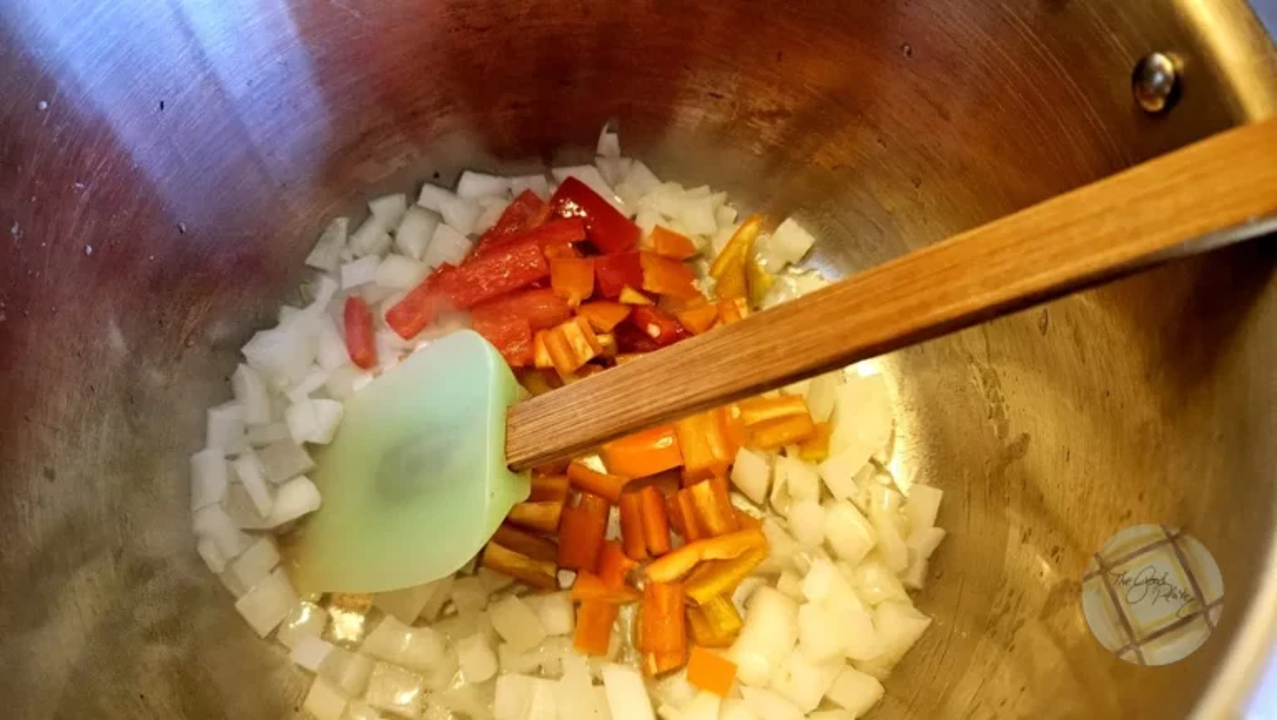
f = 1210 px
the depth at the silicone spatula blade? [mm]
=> Approx. 312 millimeters.
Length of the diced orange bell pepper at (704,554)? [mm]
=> Approx. 33 millimeters.
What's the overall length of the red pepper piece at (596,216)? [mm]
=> Approx. 27 millimeters.
